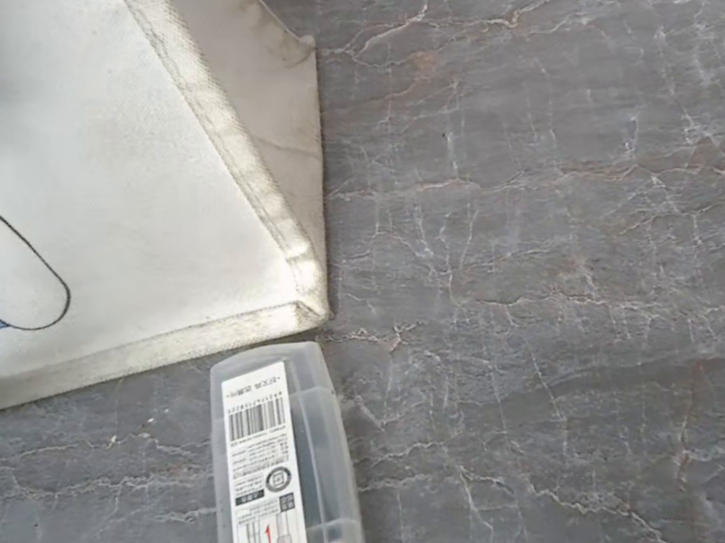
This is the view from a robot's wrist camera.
deeper of pixel (713, 537) and pixel (377, 140) - pixel (377, 140)
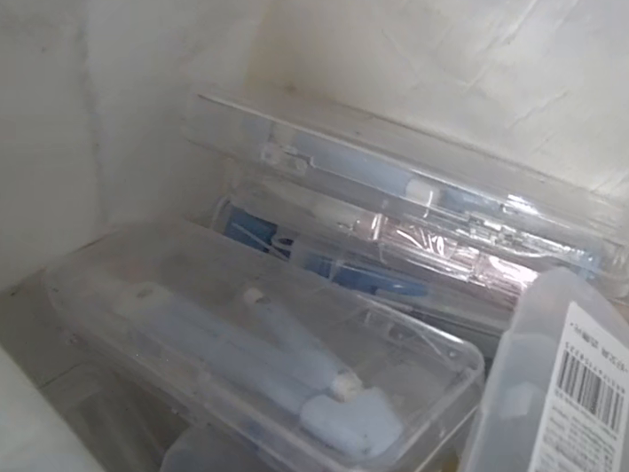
deeper of pixel (380, 180) and pixel (382, 460) - pixel (380, 180)
